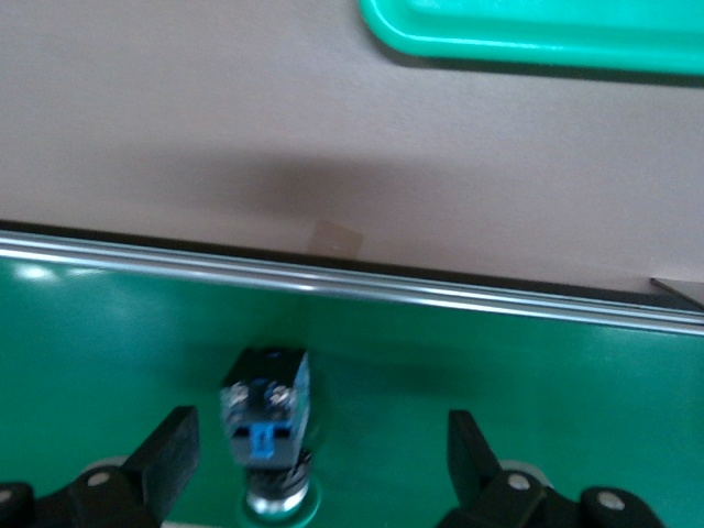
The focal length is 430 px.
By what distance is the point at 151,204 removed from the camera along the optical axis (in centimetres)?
24.6

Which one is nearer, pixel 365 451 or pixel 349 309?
pixel 349 309

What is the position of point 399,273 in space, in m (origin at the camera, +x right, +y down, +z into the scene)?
(0.027, 0.005, 0.253)

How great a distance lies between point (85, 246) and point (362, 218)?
13.9 centimetres

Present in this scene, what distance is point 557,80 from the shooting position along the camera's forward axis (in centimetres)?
21.5

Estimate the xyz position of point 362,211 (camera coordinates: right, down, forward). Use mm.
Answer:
(4, -31, 242)

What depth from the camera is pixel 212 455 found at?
21.6cm

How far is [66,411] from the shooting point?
211 millimetres

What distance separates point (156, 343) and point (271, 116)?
12.9 cm

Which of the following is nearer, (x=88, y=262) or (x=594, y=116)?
(x=88, y=262)

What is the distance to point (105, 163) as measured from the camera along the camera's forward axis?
24.0 cm

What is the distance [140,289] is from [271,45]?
13.7cm

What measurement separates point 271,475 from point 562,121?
230 millimetres

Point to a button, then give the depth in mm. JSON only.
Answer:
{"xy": [264, 428], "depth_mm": 176}

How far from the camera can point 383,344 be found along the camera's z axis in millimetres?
192

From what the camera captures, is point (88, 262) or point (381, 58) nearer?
point (88, 262)

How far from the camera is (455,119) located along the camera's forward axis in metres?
0.224

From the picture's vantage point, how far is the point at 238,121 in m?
0.229
